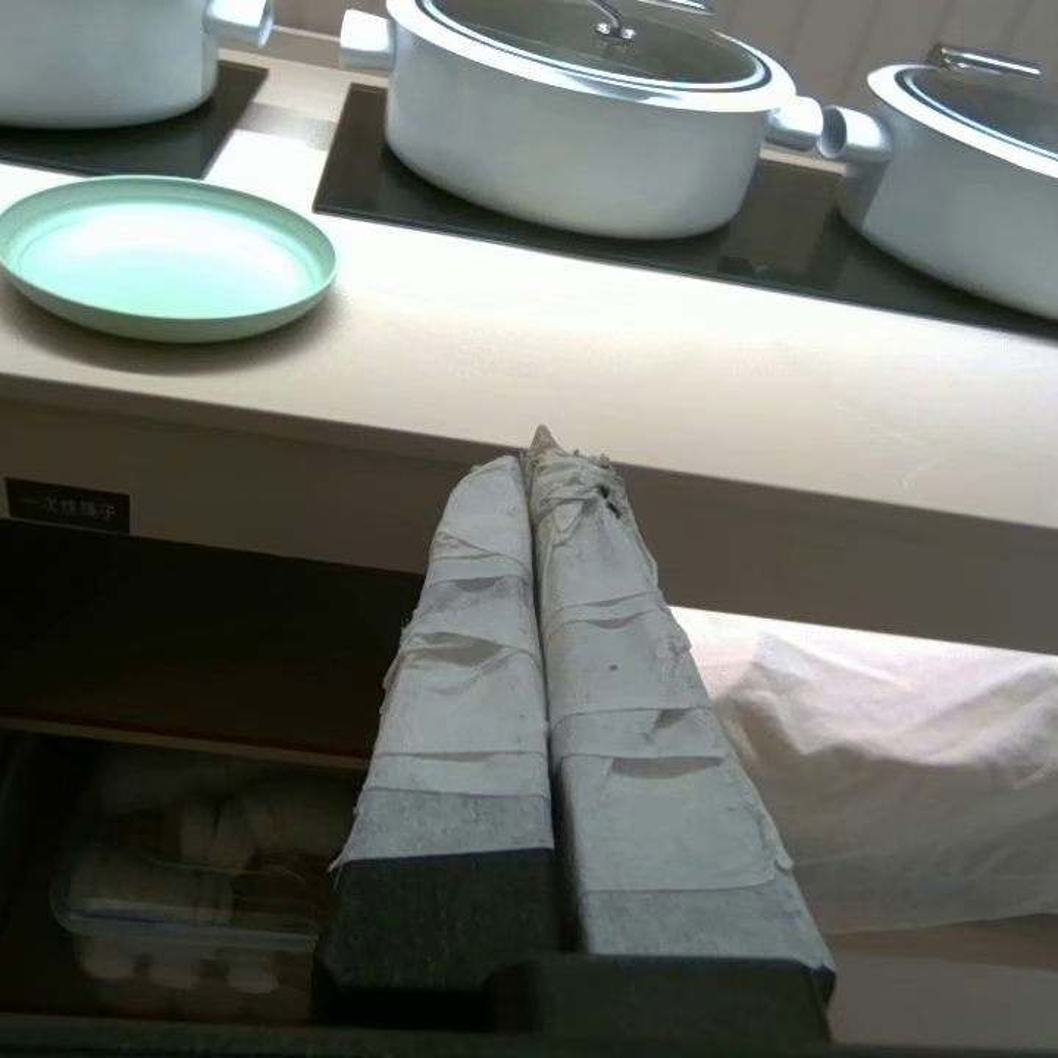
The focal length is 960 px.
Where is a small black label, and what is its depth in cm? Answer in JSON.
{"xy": [58, 504], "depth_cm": 54.1}
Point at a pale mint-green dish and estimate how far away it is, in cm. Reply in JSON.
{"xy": [162, 259], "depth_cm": 60.6}
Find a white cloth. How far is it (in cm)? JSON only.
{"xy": [998, 783], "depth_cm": 83.6}
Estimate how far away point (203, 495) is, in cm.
53.1
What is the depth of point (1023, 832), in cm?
88.1
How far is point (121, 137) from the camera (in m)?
0.763
